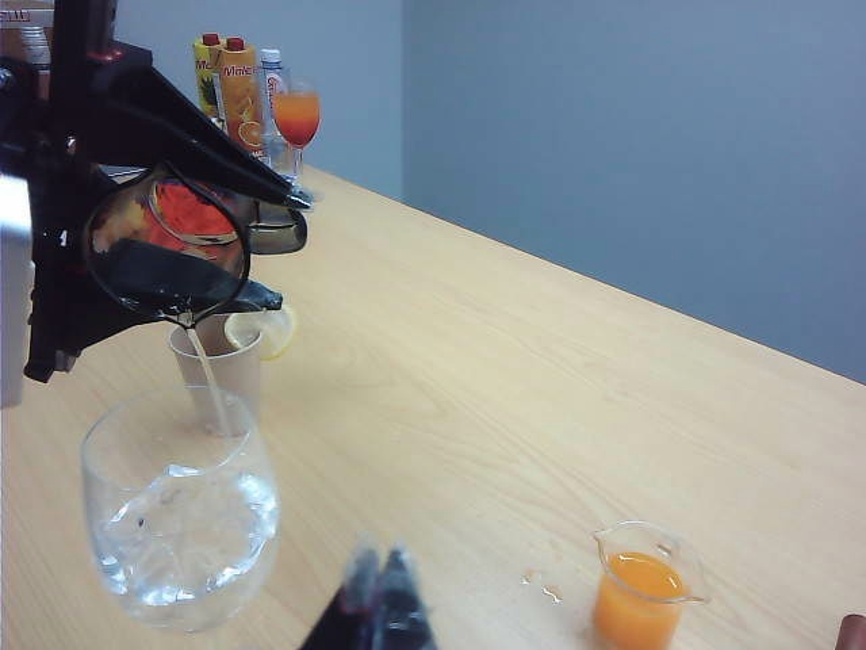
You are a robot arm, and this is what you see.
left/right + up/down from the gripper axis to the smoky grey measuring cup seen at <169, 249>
0.104 m left; 0.024 m down

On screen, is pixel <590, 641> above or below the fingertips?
below

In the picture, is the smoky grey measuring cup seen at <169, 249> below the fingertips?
no

